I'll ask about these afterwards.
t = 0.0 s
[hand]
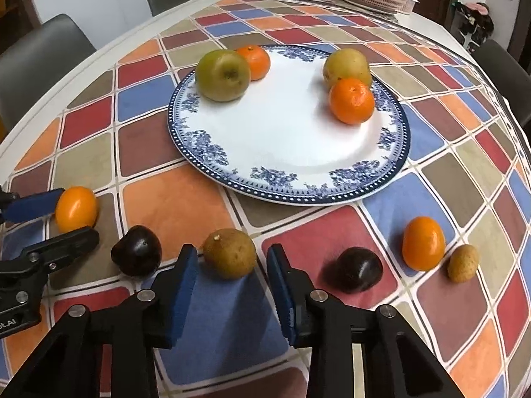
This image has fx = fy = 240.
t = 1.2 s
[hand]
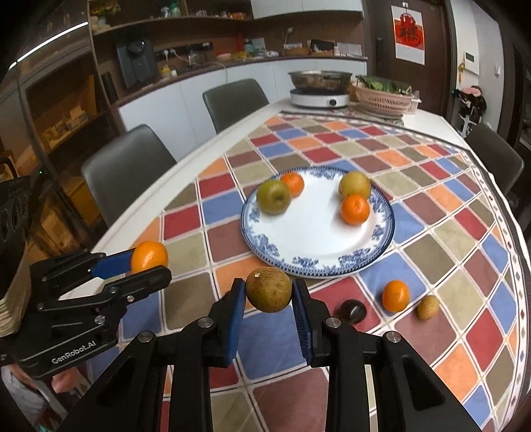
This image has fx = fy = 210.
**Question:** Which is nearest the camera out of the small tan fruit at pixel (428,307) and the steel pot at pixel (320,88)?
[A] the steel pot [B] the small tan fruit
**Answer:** [B] the small tan fruit

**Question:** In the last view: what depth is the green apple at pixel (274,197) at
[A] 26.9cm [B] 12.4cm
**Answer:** [A] 26.9cm

